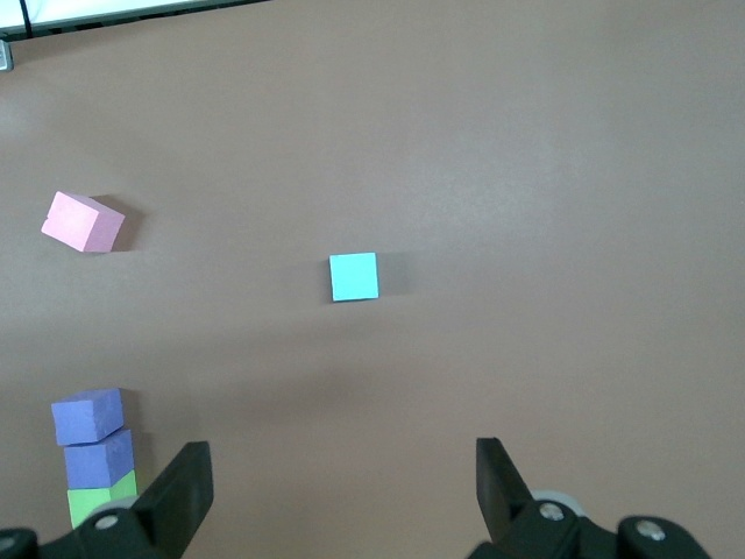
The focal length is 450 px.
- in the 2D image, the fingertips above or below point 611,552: above
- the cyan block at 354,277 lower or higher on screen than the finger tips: higher
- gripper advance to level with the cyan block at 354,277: 0.421 m
